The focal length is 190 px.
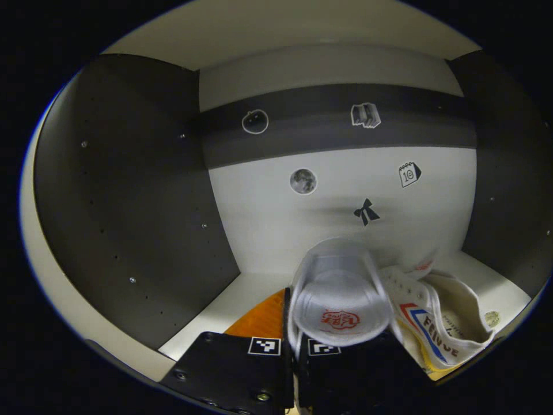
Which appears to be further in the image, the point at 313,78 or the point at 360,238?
the point at 360,238

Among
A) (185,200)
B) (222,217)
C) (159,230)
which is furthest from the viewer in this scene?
(222,217)

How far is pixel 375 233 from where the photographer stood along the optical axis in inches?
10.67

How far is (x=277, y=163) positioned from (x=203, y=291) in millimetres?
250

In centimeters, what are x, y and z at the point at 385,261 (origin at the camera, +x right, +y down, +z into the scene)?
(19.9, 11.6, 28.5)

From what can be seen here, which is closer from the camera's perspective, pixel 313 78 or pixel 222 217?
pixel 313 78

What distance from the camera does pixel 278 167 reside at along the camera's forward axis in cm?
26.6

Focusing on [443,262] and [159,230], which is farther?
[443,262]

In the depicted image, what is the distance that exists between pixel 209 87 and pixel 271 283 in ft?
1.343

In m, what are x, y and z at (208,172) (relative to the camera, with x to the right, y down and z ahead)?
(-0.117, -0.067, 0.292)

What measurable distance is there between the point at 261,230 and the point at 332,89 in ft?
0.920

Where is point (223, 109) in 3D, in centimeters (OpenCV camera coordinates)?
(-9.1, -17.7, 24.9)

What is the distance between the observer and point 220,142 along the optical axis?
0.269 meters

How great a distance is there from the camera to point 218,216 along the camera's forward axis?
313 mm

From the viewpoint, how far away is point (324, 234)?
11.43 inches

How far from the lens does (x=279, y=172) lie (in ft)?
0.882

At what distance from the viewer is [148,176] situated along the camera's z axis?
0.178m

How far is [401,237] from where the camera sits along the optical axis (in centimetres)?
26.4

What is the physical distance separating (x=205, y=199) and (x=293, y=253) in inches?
7.14

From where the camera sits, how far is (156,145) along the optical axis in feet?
0.608

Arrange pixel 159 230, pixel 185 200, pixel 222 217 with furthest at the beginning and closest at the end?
pixel 222 217
pixel 185 200
pixel 159 230

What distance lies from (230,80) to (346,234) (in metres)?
0.354

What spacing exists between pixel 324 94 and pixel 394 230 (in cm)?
27.3
